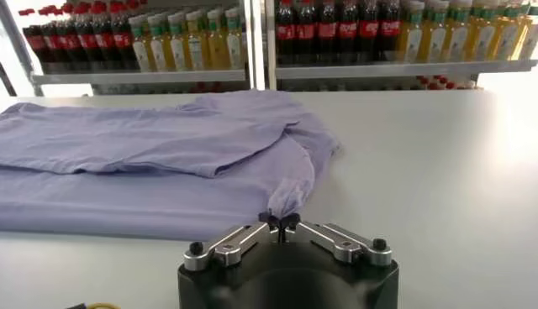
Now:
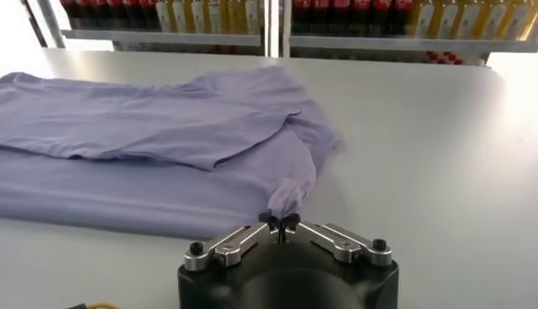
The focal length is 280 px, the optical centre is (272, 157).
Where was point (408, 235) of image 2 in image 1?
out of view
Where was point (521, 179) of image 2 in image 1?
out of view
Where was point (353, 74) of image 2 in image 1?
[353, 106]
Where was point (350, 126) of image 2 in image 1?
[365, 174]
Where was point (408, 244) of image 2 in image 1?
out of view
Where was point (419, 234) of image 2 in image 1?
out of view
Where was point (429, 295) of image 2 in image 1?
out of view
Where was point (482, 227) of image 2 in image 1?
out of view
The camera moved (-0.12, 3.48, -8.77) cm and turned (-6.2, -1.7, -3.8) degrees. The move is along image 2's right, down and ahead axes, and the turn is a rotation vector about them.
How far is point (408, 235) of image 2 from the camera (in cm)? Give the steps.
Match in image 1: out of view, so can't triangulate
Depth ≈ 22.6 cm
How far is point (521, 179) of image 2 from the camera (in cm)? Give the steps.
Match in image 1: out of view, so can't triangulate
Depth ≈ 27.9 cm
